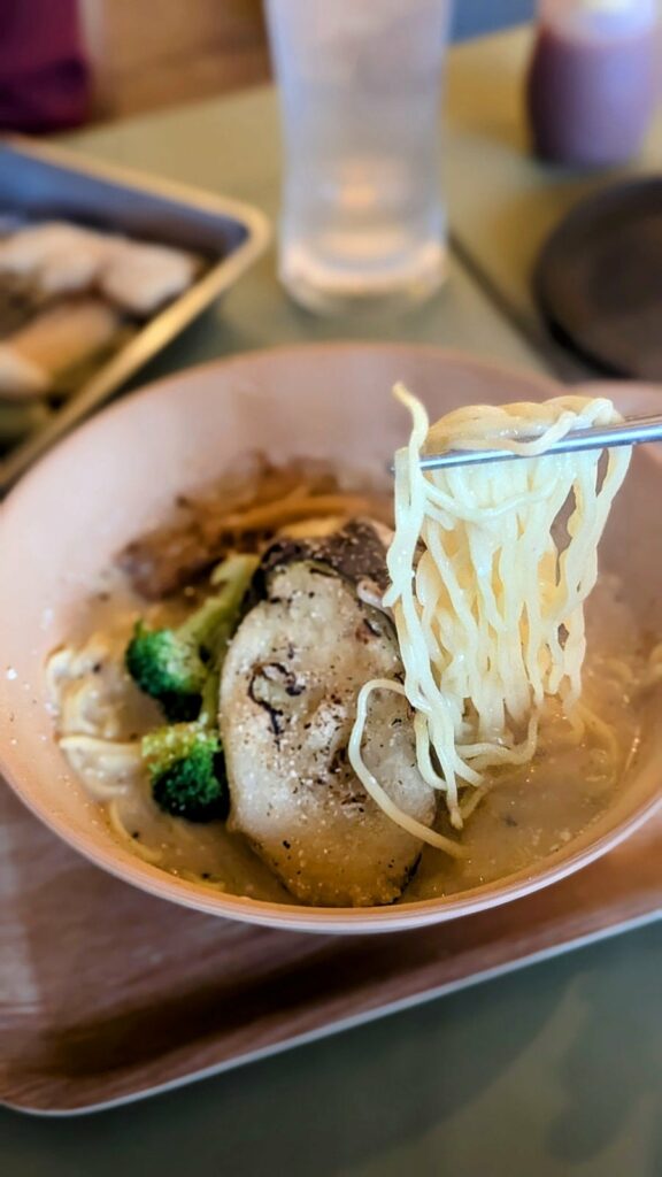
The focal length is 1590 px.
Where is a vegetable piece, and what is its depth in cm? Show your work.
Pixel: (190, 645)
Endpoints: (153, 698), (252, 555)
Size in pixels = √((252 - 153)² + (698 - 555)²) = 174 px
True size ≈ 5.0 cm
Distance = focal length × true size / size in pixels = 1590 × 5.0 / 174 = 45.7 cm
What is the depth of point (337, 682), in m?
0.424
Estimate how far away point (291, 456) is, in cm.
52.4
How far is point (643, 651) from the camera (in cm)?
45.2
